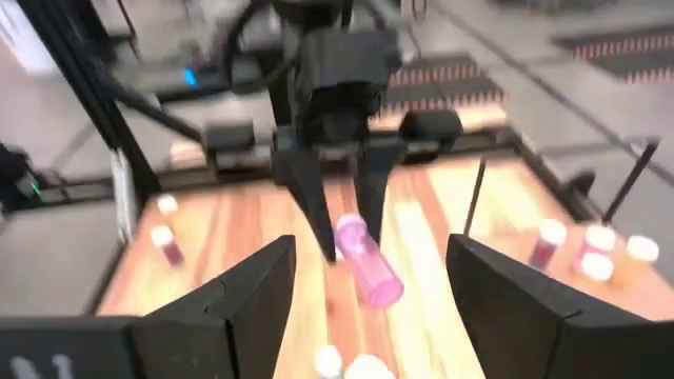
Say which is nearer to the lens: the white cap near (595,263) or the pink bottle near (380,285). pink bottle
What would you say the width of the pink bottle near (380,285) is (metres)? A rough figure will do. 0.02
